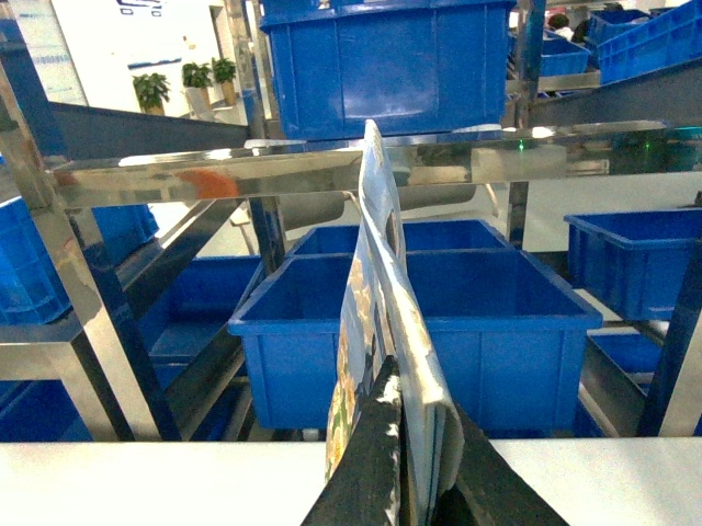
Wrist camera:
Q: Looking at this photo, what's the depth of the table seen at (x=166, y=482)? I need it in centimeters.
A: The depth is 50.5 centimeters.
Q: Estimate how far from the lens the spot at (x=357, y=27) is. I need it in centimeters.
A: It's 59.6 centimeters away.
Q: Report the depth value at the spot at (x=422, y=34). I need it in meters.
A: Somewhere near 0.592 meters.
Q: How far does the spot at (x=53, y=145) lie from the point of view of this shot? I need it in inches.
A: Depth: 16.4 inches.
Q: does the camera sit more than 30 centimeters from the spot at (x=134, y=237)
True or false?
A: True
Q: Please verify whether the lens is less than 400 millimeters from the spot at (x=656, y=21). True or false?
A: False
